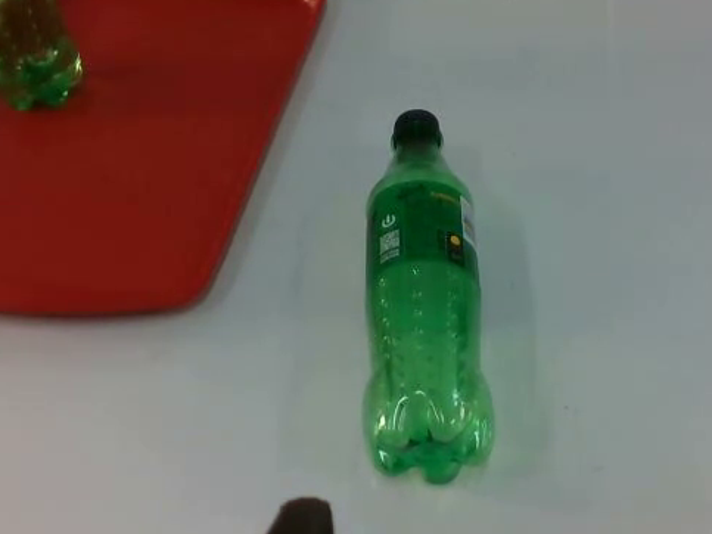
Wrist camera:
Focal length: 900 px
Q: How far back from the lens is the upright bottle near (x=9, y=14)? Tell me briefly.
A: 599 millimetres or so.
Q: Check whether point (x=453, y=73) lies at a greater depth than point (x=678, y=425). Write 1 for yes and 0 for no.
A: 1
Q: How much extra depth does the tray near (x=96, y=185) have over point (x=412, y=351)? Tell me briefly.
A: It's 171 millimetres farther away.
